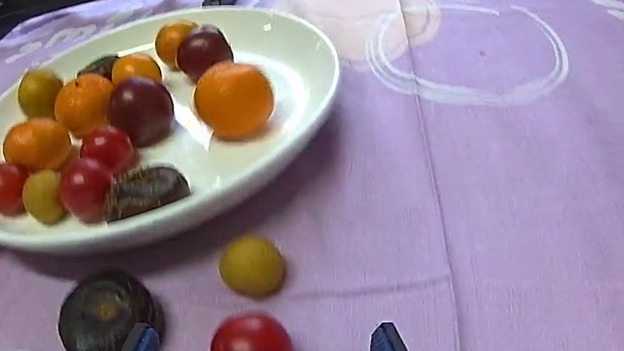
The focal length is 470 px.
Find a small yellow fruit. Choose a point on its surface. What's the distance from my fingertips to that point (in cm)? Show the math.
Where the fingertips would meet: at (270, 343), depth ~ 12.9 cm
Small yellow fruit: at (253, 264), depth ~ 19.0 cm
Ahead = object depth - fingertip depth = 19.0 - 12.9 = 6.1 cm
Right of the fingertips ~ -0.6 cm
Down from the fingertips ~ -1.6 cm
Distance = sqrt(ahead**2 + right**2 + down**2) = sqrt(6.1**2 + (-0.6)**2 + (-1.6)**2) = 6.3 cm
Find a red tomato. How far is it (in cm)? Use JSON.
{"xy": [253, 350], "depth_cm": 15.6}
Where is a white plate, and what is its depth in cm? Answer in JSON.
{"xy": [295, 56], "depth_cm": 30.3}
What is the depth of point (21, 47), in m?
0.48
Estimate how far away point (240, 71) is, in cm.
25.0
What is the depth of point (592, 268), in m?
0.17
